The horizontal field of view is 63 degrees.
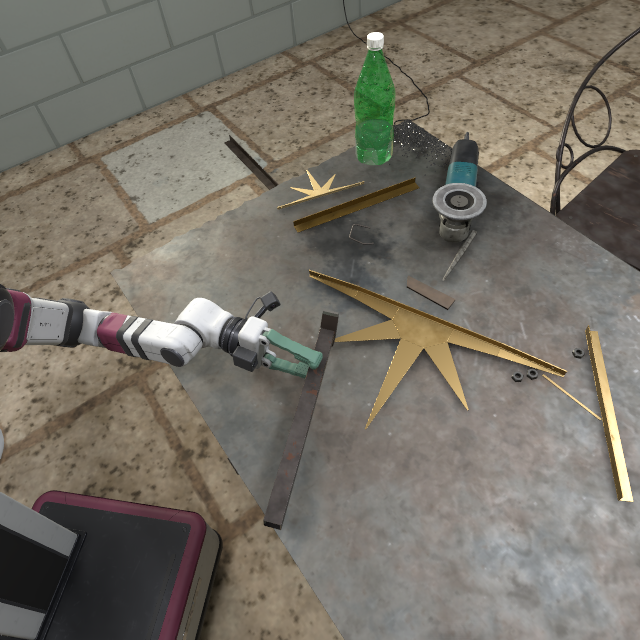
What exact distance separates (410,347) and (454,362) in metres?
0.080

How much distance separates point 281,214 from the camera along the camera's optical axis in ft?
3.821

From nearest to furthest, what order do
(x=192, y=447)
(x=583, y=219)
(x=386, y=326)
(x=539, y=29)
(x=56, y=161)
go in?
1. (x=386, y=326)
2. (x=583, y=219)
3. (x=192, y=447)
4. (x=56, y=161)
5. (x=539, y=29)

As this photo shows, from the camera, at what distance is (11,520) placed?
94.2 centimetres

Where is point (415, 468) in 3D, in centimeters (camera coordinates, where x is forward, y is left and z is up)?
(80.8, -14.8, -23.0)

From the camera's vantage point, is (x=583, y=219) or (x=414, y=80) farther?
(x=414, y=80)

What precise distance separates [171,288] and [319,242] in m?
0.320

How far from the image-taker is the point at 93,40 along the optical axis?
7.406ft

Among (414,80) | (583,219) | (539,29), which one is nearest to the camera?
(583,219)

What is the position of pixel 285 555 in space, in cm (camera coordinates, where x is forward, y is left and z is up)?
(133.9, 8.8, -60.3)

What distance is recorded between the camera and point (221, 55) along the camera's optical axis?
2643mm

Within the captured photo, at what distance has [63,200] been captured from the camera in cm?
223.6

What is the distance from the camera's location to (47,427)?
5.264ft

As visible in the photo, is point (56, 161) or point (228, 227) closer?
point (228, 227)

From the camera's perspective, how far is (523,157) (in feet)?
7.145

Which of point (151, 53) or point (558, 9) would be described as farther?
point (558, 9)

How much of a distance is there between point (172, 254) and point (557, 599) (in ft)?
3.001

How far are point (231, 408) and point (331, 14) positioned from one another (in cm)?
269.3

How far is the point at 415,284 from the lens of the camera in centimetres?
101.4

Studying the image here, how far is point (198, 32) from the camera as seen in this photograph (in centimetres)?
250.0

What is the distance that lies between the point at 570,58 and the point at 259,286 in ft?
7.856

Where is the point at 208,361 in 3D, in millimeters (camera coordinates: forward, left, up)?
(951, 203, -76)

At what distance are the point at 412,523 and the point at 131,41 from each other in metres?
2.426
